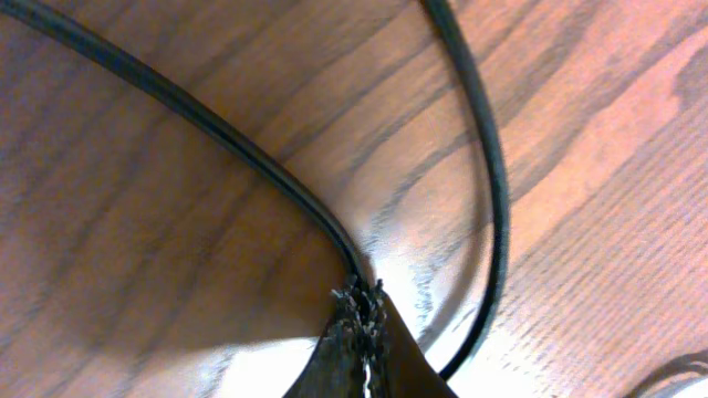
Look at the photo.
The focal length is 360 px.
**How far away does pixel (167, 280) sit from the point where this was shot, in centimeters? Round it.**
8 centimeters, roughly.

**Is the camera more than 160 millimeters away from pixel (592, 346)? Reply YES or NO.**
NO

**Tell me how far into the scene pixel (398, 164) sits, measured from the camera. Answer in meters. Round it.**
The depth is 0.09 meters.

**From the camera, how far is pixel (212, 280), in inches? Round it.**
3 inches from the camera.

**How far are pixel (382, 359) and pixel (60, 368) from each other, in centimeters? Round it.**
It's about 8 centimeters.

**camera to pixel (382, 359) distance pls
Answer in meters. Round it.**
Its depth is about 0.06 meters.

